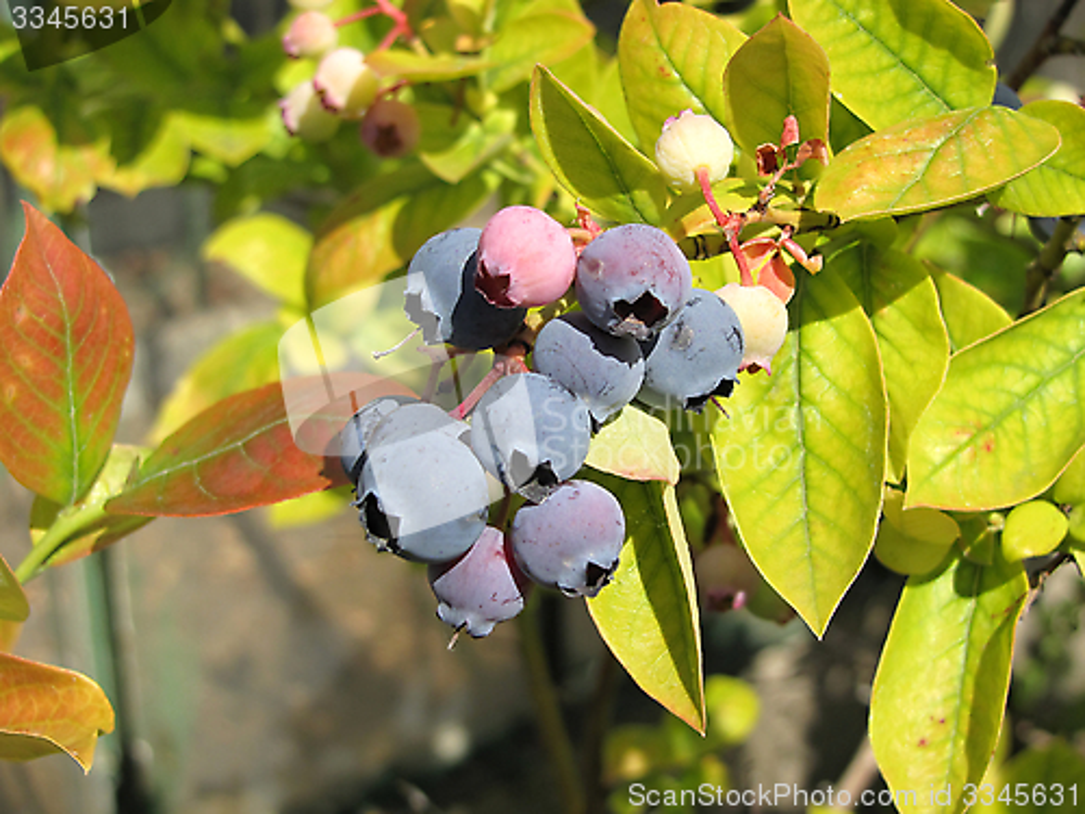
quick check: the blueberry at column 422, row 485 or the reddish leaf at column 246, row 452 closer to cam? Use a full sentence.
Looking at the blueberry at column 422, row 485 and the reddish leaf at column 246, row 452, what sits nearer the lens is the blueberry.
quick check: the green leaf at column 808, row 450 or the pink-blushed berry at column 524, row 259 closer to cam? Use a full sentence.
Looking at the green leaf at column 808, row 450 and the pink-blushed berry at column 524, row 259, what sits nearer the lens is the pink-blushed berry.
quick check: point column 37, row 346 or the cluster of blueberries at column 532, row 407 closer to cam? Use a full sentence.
Looking at point column 37, row 346 and the cluster of blueberries at column 532, row 407, what sits nearer the lens is the cluster of blueberries at column 532, row 407.
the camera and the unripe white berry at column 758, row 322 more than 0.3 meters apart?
no
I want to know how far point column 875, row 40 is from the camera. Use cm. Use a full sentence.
In this image, the depth of point column 875, row 40 is roughly 14.2 centimeters.
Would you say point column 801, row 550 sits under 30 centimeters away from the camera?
yes
